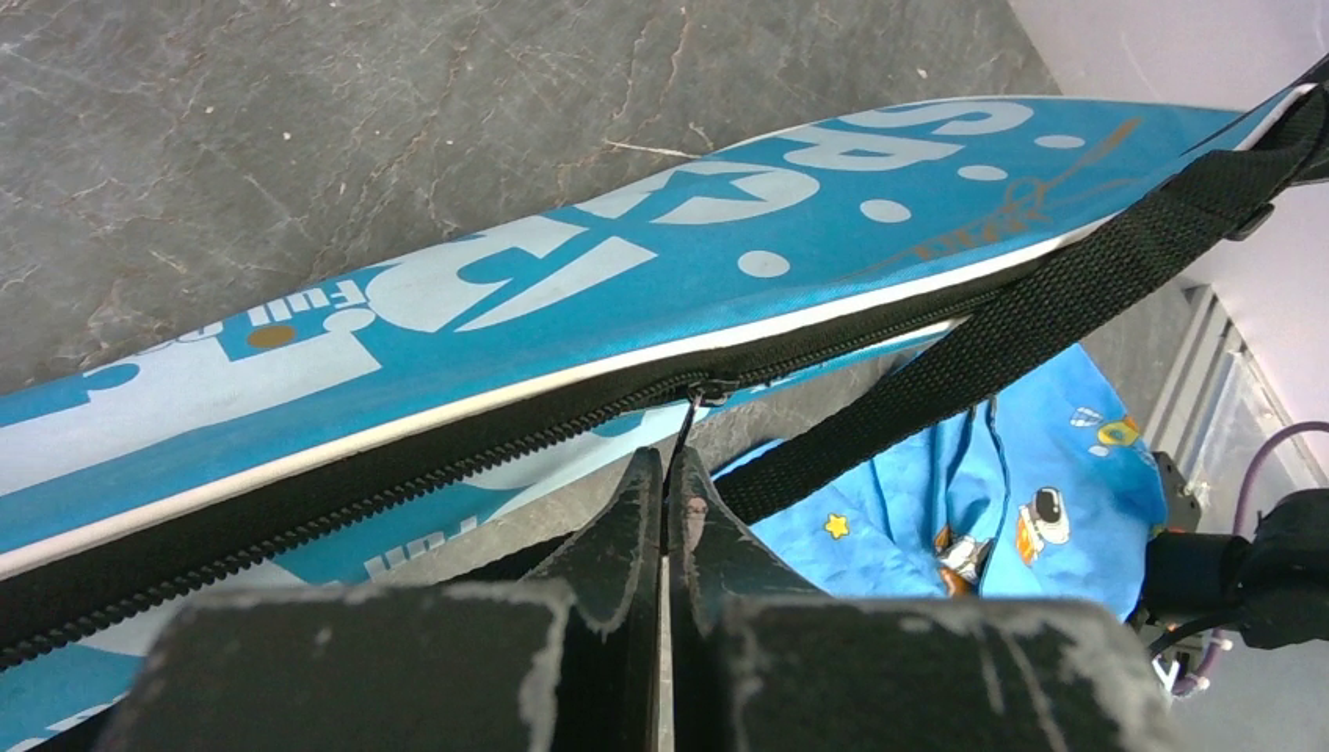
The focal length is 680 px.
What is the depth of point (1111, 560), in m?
0.44
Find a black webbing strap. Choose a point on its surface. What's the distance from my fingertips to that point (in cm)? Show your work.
Where the fingertips would meet: at (666, 463), depth ~ 14.9 cm
Black webbing strap: at (1205, 207), depth ~ 14.9 cm
Ahead = object depth - fingertip depth = 14.9 - 14.9 = 0.0 cm
Right of the fingertips ~ 12.0 cm
Down from the fingertips ~ -5.7 cm
Total distance = sqrt(ahead**2 + right**2 + down**2) = sqrt(0.0**2 + 12.0**2 + (-5.7)**2) = 13.3 cm
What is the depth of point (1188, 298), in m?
0.62
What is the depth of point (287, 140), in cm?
26.4
